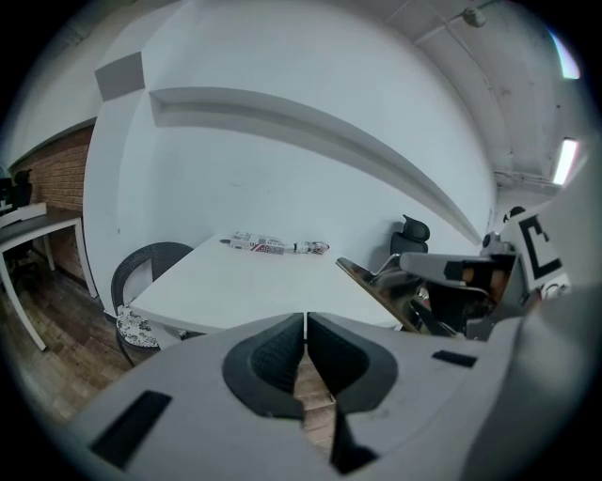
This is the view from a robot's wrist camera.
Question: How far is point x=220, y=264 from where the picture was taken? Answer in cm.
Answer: about 44.2 centimeters

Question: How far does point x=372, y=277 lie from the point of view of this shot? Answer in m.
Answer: about 0.183 meters

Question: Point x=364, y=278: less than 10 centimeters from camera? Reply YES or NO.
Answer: NO

